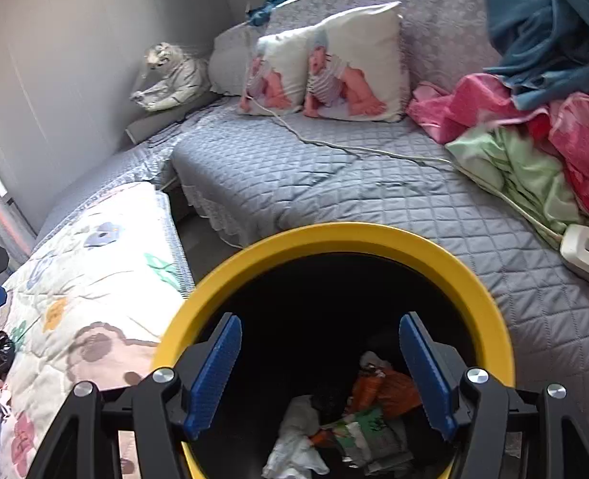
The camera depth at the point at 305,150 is 0.696 m.
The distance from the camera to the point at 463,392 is 0.065 m.
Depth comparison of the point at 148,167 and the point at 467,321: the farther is the point at 148,167.
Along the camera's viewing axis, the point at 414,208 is 0.415 m out.
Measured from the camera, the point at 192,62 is 1.792 m away.
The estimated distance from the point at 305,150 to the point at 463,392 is 0.683 m.
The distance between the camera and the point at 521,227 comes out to 0.316 m.
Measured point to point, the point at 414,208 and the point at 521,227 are 0.167 m apart.
